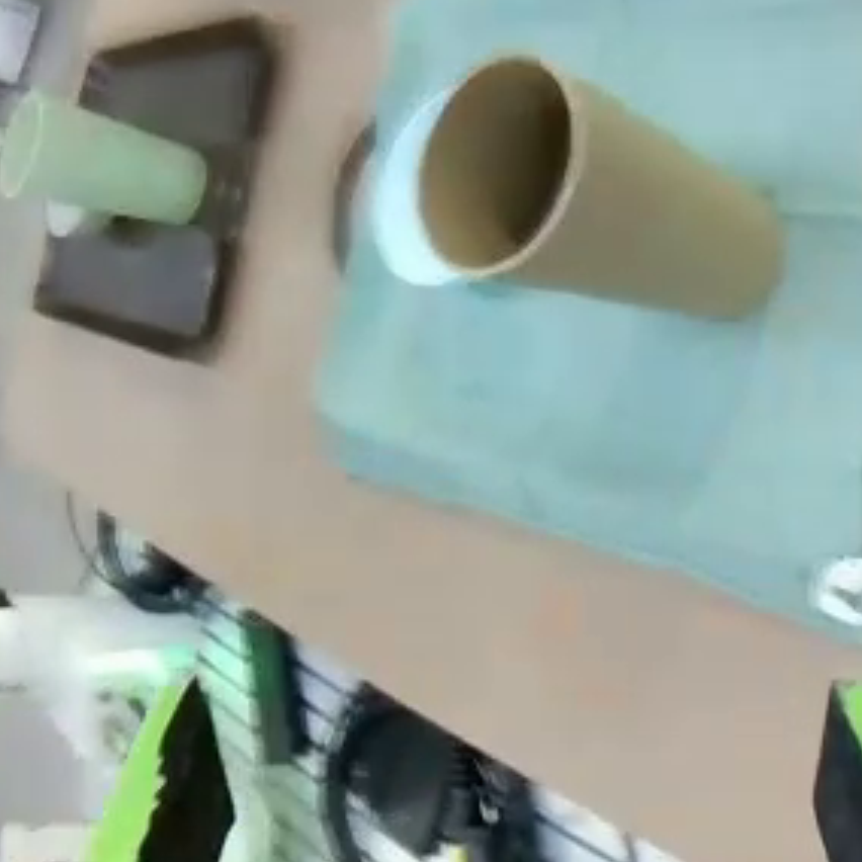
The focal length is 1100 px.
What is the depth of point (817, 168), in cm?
47.8
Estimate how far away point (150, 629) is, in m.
1.105
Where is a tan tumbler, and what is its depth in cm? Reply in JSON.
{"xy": [614, 201], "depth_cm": 38.8}
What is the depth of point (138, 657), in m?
1.085
